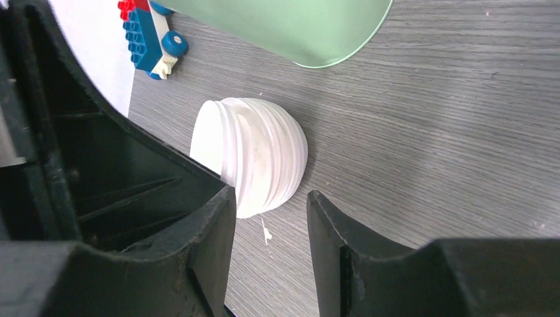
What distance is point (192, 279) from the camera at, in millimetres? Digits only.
72
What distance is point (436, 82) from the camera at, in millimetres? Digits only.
169
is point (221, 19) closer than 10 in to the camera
Yes
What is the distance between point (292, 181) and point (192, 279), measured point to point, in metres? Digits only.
0.144
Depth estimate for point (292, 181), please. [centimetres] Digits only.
21.2
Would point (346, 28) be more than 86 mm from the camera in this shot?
Yes
